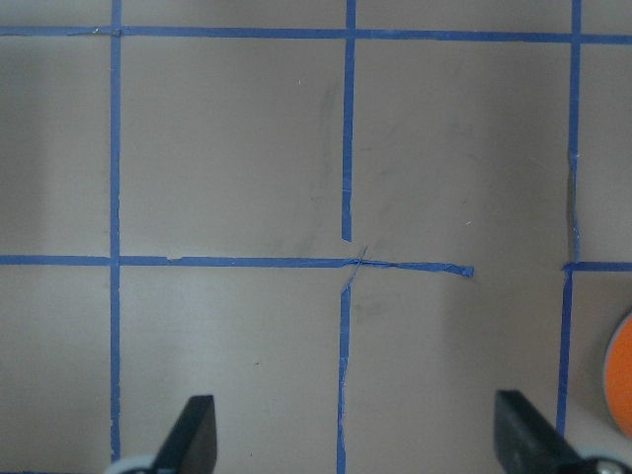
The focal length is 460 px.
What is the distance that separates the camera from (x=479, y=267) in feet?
1.598

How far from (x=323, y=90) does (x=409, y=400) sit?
0.342m

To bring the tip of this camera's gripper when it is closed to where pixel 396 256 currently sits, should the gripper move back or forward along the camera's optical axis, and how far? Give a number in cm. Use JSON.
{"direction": "forward", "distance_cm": 32.6}

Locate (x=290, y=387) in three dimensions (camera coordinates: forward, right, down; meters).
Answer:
(0.493, -0.028, 0.160)

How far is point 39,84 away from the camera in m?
0.474

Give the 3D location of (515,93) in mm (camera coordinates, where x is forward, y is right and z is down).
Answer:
(477, 207, -152)

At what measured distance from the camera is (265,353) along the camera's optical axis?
491 millimetres

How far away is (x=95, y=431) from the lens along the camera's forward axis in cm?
49.4

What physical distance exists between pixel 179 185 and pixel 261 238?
4.02 inches

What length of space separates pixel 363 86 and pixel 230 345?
307 mm

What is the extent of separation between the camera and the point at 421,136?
1.573ft

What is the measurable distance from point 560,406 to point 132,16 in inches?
24.14

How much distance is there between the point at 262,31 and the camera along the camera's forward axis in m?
0.473

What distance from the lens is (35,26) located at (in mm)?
470

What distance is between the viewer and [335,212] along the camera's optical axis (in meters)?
0.483

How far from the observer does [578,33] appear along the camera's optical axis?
47.4 cm

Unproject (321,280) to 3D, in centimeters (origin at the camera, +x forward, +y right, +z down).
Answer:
(48.7, 0.4, 4.5)

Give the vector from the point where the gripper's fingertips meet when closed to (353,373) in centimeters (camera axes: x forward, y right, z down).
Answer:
(33.2, 2.6, 8.7)

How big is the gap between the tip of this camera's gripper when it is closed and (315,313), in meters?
0.329

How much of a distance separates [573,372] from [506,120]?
280mm

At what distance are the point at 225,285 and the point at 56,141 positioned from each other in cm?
23.1

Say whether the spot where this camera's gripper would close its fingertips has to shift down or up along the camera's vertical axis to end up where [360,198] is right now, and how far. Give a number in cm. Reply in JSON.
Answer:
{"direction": "up", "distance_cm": 10.0}
